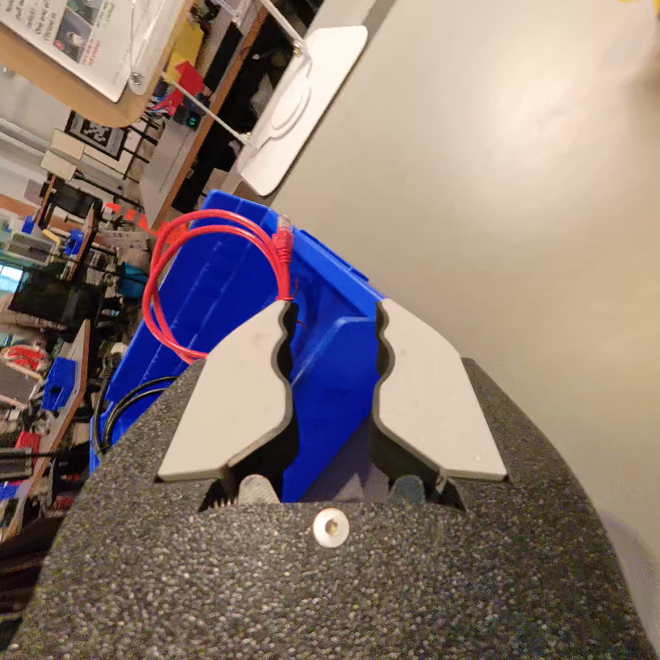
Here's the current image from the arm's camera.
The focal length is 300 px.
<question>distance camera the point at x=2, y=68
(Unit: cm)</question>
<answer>479.4 cm</answer>
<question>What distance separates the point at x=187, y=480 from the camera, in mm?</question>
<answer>61 mm</answer>
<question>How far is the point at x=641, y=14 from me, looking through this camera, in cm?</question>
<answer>16.4 cm</answer>
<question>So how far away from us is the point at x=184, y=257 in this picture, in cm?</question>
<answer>27.9 cm</answer>
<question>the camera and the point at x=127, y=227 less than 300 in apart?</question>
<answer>yep</answer>
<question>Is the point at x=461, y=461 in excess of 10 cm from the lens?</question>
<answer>nope</answer>
